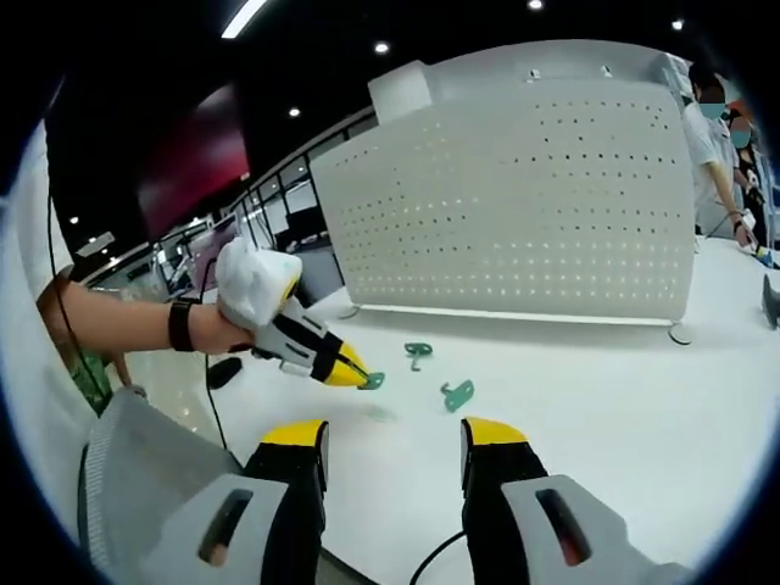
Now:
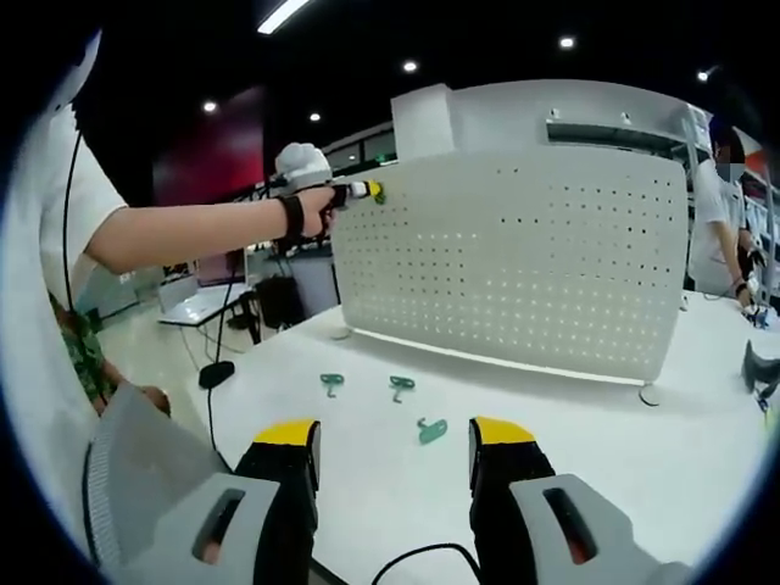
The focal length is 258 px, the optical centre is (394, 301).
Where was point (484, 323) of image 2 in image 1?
[496, 275]
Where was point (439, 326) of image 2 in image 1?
[449, 286]
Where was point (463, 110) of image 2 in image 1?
[442, 82]
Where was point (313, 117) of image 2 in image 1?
[293, 112]
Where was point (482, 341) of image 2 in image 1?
[497, 296]
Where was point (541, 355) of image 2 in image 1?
[562, 302]
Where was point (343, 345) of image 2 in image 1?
[351, 322]
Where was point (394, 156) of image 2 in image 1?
hidden
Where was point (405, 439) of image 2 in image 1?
[429, 408]
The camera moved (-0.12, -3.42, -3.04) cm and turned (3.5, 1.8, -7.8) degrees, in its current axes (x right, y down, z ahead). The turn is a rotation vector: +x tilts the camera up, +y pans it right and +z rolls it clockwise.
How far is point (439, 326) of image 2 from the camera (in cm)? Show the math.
Same point in image 1: (449, 286)
Lens distortion: small
With the camera's turn undone = (449, 286) rotated by (-3.5, -1.8, 7.8) degrees = (441, 309)
Parallax in y = 309 − 326 = -17 px
Pixels from centre = 309 − 301 = 8 px
Depth = (focal length × move down − pixels from centre × move ahead) ÷ parallax = (258 × (-3.42) − 8 × (-3.04)) ÷ (-17) = (-882.36 − (-24.32)) ÷ (-17) = -858.04 ÷ (-17) = 50.5 cm
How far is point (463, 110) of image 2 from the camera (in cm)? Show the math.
Same point in image 1: (442, 82)
Lens distortion: too large to triangulate
Depth by eye ≈ 227.2 cm
